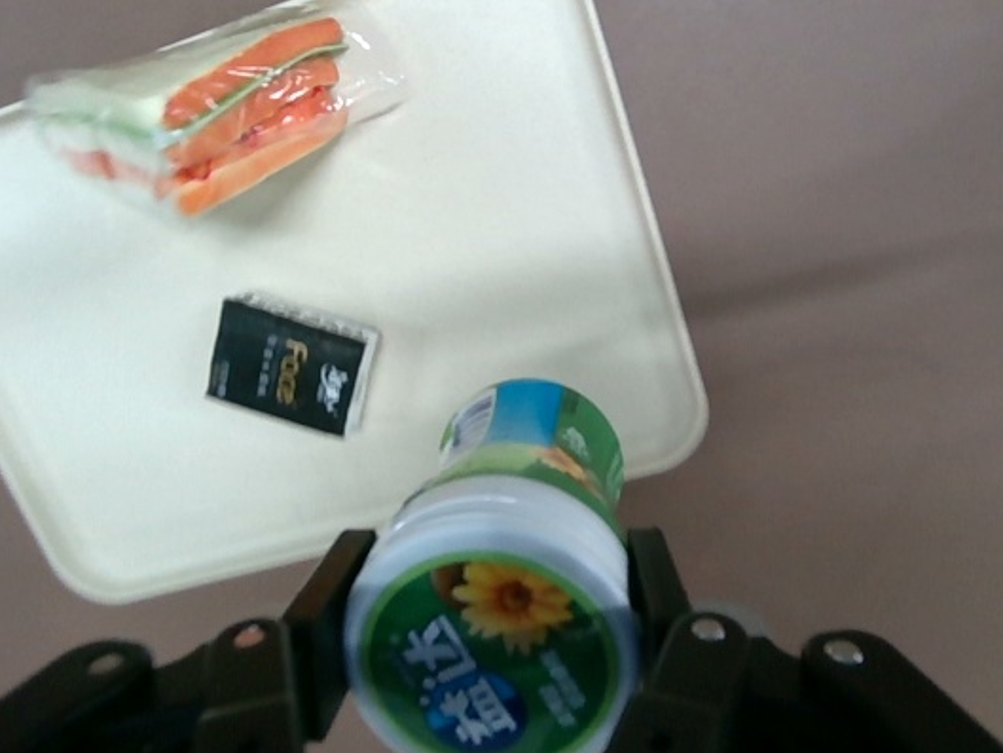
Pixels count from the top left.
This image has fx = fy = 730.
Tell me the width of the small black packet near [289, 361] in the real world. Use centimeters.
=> Roughly 7.5 centimeters.
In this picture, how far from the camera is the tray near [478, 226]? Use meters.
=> The camera is 0.356 meters from the tray near [478, 226].
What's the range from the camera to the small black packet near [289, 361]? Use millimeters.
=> Maybe 351 millimeters.
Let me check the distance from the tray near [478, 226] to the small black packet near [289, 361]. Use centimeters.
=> 11.2 centimeters or so.
